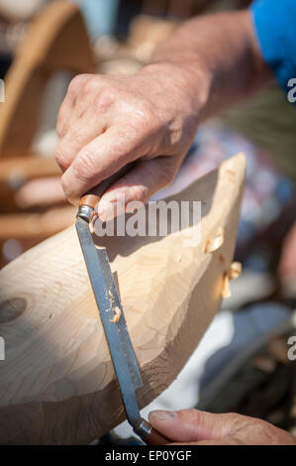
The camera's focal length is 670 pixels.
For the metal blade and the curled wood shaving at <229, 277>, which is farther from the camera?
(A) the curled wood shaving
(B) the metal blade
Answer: (A) the curled wood shaving
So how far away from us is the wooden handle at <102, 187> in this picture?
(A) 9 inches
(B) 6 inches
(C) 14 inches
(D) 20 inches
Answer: (D) 20 inches
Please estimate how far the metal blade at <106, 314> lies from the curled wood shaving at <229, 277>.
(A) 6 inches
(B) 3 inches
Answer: (A) 6 inches
